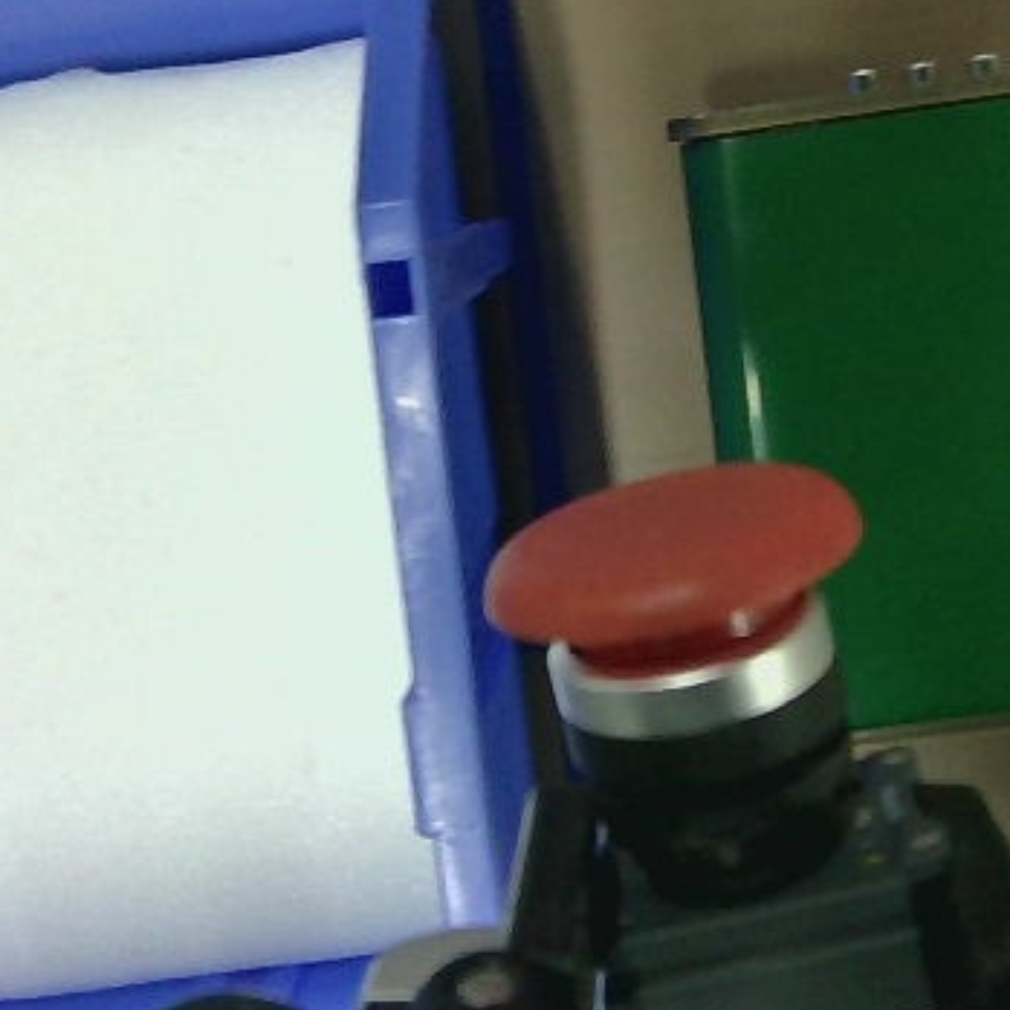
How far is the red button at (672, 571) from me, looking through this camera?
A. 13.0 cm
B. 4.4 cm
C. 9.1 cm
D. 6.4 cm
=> A
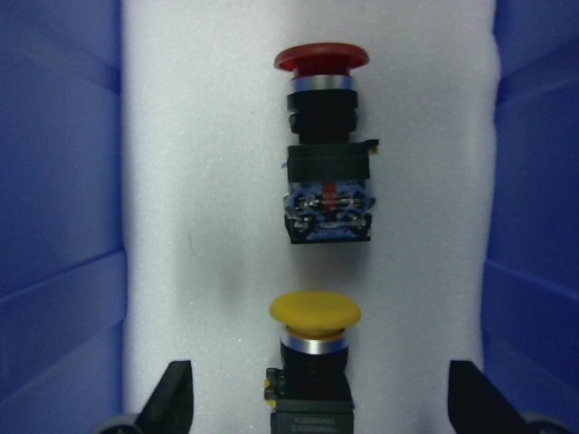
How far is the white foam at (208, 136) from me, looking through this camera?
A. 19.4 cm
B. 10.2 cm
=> A
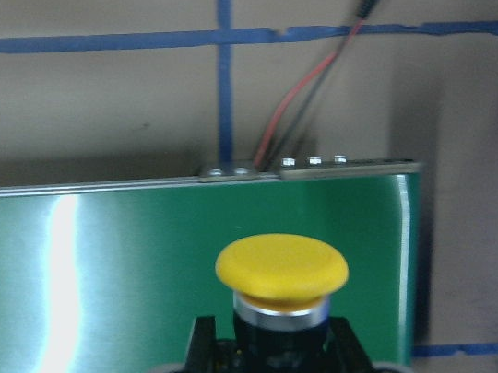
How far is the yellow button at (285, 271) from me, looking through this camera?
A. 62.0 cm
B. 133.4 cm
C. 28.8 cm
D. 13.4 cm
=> D
